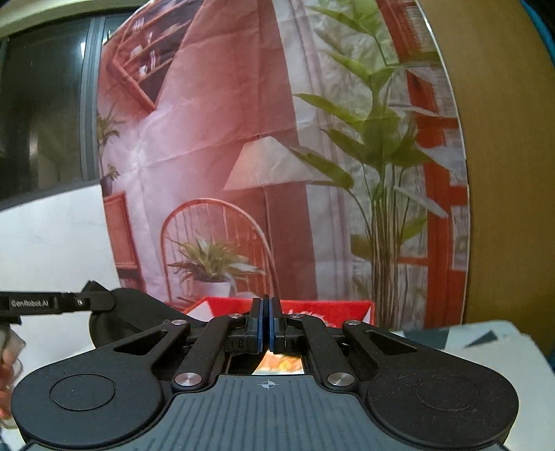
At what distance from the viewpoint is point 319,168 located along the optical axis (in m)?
0.626

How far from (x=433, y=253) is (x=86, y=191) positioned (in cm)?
150.1

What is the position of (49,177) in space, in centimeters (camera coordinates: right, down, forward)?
(-128.4, -38.3, 108.9)

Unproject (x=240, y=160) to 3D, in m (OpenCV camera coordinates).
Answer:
(-0.077, -0.231, 0.705)

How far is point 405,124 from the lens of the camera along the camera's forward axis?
509mm

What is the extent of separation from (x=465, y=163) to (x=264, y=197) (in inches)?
21.28

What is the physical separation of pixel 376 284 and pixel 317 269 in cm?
16.8

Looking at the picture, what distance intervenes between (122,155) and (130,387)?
107.8cm

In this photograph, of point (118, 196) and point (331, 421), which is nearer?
point (331, 421)

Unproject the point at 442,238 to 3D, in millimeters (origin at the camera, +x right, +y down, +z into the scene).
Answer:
(428, -10, 532)

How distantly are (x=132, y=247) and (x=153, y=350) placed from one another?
41.16 inches

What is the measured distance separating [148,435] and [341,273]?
679 mm

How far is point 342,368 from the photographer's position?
60 millimetres

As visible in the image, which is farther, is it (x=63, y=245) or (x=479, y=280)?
(x=63, y=245)

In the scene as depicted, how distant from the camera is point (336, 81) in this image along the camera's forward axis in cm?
54.5

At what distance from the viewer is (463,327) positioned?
435 mm

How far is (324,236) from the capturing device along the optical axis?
0.670 m

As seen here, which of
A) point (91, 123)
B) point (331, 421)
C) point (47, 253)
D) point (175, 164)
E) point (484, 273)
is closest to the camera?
point (331, 421)

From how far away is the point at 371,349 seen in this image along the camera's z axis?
0.227 ft

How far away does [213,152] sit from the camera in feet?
2.402

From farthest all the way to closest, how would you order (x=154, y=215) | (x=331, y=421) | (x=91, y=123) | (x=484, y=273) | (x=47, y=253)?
(x=91, y=123) > (x=47, y=253) > (x=154, y=215) > (x=484, y=273) > (x=331, y=421)

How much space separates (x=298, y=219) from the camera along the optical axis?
685 millimetres

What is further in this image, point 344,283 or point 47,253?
point 47,253
